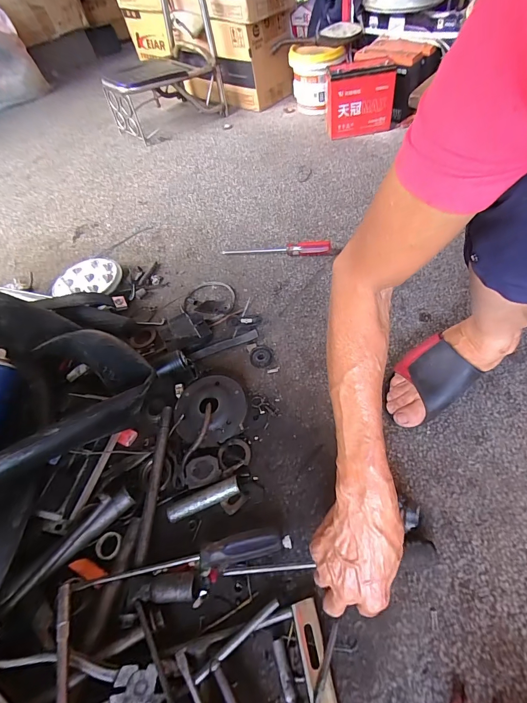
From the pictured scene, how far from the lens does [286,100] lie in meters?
1.142

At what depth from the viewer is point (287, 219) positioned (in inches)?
30.96

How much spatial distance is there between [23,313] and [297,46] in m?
1.080

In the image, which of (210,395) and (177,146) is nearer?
(210,395)

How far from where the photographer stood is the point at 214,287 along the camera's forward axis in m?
0.687

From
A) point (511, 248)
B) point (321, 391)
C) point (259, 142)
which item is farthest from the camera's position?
point (259, 142)

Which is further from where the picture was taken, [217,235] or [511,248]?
[217,235]

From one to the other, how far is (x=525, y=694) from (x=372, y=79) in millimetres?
1152

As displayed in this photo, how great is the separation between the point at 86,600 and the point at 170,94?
4.515 ft

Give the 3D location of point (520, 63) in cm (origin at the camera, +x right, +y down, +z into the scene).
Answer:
(10.3, -11.5, 11.8)

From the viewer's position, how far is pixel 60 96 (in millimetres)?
1258

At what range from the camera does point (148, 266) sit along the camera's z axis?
75.2 centimetres

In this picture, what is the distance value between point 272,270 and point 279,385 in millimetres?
267

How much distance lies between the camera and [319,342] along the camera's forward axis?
0.580 meters

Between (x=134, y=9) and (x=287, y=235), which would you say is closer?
(x=287, y=235)

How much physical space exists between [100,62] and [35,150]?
809 mm

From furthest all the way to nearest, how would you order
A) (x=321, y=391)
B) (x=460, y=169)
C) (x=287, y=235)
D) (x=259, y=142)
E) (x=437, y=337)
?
(x=259, y=142)
(x=287, y=235)
(x=321, y=391)
(x=437, y=337)
(x=460, y=169)

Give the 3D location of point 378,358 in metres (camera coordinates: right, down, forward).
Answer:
(0.107, 0.005, 0.310)

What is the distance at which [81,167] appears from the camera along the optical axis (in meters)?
1.040

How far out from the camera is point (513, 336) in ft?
1.284

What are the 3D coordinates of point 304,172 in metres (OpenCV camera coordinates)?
(0.113, -0.489, 0.880)

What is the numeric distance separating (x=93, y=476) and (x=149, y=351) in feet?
0.689

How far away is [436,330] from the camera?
1.829 feet
